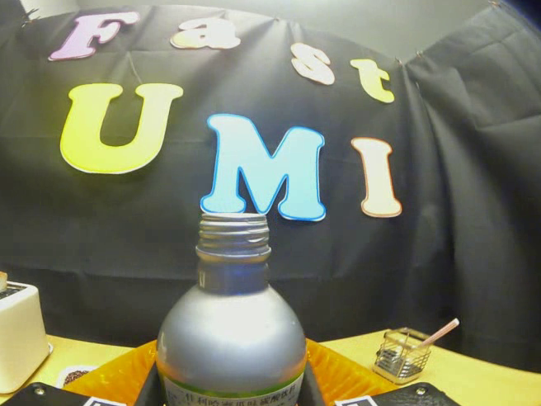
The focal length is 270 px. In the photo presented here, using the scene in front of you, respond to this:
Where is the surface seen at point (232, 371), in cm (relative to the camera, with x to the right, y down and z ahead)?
(-1.1, 6.6, 7.5)

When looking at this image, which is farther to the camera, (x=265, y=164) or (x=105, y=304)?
(x=265, y=164)

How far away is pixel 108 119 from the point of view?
551 millimetres

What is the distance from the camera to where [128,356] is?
95 mm

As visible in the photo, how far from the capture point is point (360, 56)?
3.250 feet

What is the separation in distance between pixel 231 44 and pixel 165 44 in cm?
21.3

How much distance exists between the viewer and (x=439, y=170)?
0.94 meters

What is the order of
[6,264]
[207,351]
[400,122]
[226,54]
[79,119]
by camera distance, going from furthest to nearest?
[400,122] > [226,54] > [79,119] > [6,264] > [207,351]

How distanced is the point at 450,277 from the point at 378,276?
0.32 meters

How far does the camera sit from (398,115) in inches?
37.78

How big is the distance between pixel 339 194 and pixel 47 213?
742mm

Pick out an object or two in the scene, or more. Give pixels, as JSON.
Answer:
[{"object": "worktop", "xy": [489, 388]}]

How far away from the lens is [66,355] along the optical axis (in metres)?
0.31

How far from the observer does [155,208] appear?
1.804 ft

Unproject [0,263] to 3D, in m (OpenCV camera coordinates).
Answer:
(-0.630, 0.140, 0.379)

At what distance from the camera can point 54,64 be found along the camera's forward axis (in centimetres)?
51.7

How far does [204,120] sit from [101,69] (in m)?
0.37

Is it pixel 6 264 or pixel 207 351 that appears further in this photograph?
pixel 6 264
